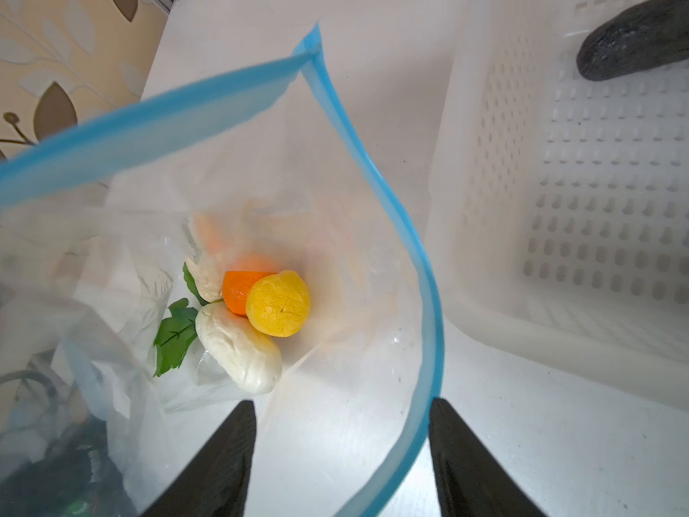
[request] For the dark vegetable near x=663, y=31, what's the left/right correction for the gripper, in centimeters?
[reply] Right 19.8 cm.
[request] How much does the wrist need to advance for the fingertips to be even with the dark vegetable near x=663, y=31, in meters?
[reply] 0.149 m.
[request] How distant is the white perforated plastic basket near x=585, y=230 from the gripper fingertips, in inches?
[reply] 8.1 in.
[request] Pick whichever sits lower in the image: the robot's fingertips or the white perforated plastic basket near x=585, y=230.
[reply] The robot's fingertips.
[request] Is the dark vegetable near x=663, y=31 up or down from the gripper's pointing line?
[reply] Up.
